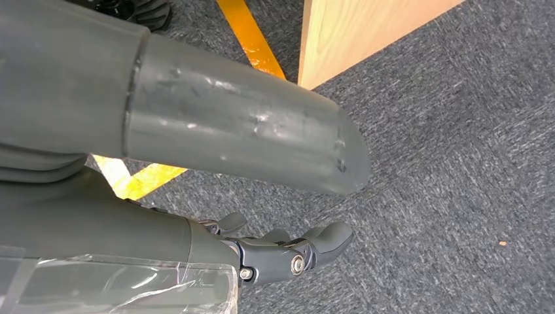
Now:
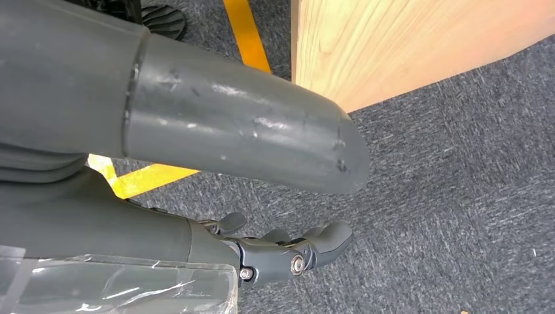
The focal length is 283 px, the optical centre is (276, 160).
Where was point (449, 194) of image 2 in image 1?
[466, 129]
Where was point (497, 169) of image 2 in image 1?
[509, 94]
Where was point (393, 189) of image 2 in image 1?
[409, 134]
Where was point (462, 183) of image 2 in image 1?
[477, 115]
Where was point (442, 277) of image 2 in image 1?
[474, 212]
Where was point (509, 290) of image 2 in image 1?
[543, 212]
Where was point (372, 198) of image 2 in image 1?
[390, 147]
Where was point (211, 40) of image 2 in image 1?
[199, 20]
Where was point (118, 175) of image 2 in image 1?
[131, 173]
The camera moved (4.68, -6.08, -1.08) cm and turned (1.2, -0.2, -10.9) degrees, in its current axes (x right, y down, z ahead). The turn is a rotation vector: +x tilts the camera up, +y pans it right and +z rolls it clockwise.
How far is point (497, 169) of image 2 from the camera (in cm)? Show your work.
Match in image 1: (509, 94)
Lens distortion: small
With the camera's turn undone = (509, 94) rotated by (-1.2, 0.2, 10.9) degrees = (518, 145)
Parallax in y = 145 - 169 = -24 px
Pixels from centre = 145 - 160 = -15 px
Depth = (focal length × move down - pixels from centre × move ahead) / parallax = (283 × (-6.08) - (-15) × (-1.08)) / (-24) = (-1720.64 - 16.2) / (-24) = -1736.84 / (-24) = 72.4 cm
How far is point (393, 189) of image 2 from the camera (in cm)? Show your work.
Match in image 1: (409, 134)
Lens distortion: small
With the camera's turn undone = (409, 134) rotated by (-1.2, 0.2, 10.9) degrees = (412, 166)
Parallax in y = 166 - 189 = -23 px
Pixels from centre = 166 - 160 = 6 px
Depth = (focal length × move down - pixels from centre × move ahead) / parallax = (283 × (-6.08) - 6 × (-1.08)) / (-23) = (-1720.64 - (-6.48)) / (-23) = -1714.16 / (-23) = 74.5 cm
